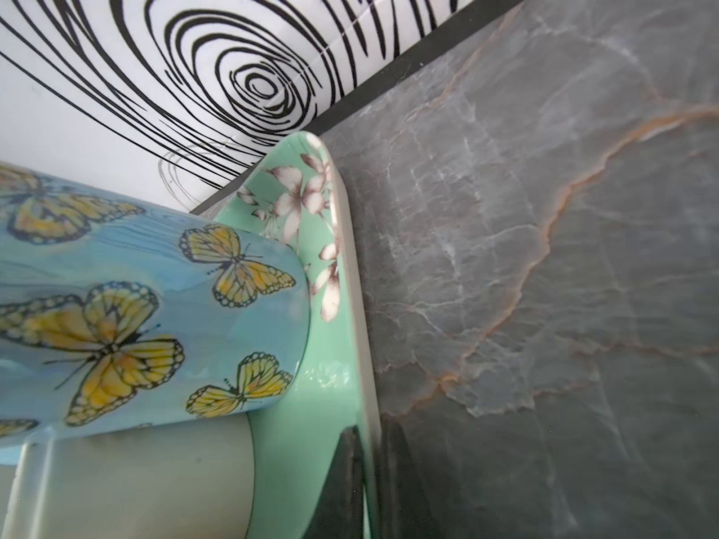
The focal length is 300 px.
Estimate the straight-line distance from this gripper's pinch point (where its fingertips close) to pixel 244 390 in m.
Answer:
0.051

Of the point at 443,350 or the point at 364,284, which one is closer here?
the point at 443,350

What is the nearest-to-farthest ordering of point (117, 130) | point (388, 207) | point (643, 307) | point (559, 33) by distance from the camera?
point (643, 307), point (559, 33), point (388, 207), point (117, 130)

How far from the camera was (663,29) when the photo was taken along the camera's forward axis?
0.228ft

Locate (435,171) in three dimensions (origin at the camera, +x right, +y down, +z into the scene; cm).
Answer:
(2.8, -3.4, 11.1)

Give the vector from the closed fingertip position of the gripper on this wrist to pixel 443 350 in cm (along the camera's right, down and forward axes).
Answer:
(2.4, -2.6, 0.1)

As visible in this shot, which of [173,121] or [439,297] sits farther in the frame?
[173,121]

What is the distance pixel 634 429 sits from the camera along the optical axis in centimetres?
6.2

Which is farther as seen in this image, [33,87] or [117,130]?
[117,130]

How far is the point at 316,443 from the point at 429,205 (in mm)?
95

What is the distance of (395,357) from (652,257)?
75 millimetres

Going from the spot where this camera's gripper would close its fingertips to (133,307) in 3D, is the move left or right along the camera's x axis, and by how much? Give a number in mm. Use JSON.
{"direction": "left", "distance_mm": 65}

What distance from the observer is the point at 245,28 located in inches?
6.68

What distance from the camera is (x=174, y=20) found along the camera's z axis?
171mm

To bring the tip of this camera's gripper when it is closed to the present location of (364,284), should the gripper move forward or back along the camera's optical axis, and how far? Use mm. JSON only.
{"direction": "forward", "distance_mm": 31}

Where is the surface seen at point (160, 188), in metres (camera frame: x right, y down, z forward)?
(-0.232, -0.088, 0.361)

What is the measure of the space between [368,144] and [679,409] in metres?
0.131

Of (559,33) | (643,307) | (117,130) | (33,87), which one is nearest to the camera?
(643,307)

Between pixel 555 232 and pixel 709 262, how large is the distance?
0.029 m

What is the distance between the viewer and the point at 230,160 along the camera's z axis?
0.286 meters

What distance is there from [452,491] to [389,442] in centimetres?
2.6

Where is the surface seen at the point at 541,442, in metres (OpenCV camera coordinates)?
(0.046, 0.041, 0.074)

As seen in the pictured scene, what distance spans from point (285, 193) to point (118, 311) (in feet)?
0.324

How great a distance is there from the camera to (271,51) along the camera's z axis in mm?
180

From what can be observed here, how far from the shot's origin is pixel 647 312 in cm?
6.4

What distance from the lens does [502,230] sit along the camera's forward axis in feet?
0.294

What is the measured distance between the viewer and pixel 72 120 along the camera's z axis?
0.870 feet
